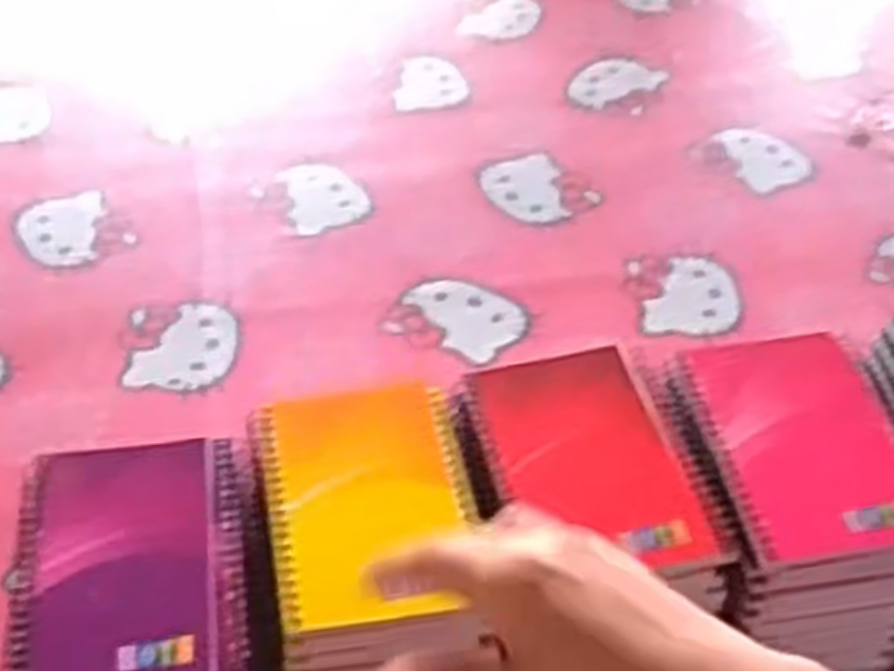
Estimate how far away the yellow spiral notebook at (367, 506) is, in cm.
53.7
